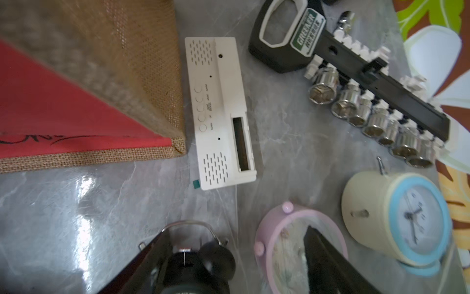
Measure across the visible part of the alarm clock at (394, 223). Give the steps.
Physical size ≈ 8.3 cm
Edge pixels: (378, 251), (422, 175)
Size in the image = √((422 − 378)² + (251 − 175)²) = 88 px
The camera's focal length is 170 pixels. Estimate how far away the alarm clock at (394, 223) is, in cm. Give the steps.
Distance = focal length × physical size / size in the image = 170 × 8.3 / 88 = 16.0 cm
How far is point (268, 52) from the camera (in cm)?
20.0
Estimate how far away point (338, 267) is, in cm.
6.5
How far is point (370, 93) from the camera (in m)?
0.218
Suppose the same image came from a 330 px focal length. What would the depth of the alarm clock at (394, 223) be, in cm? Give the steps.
Distance = focal length × physical size / size in the image = 330 × 8.3 / 88 = 31.1 cm
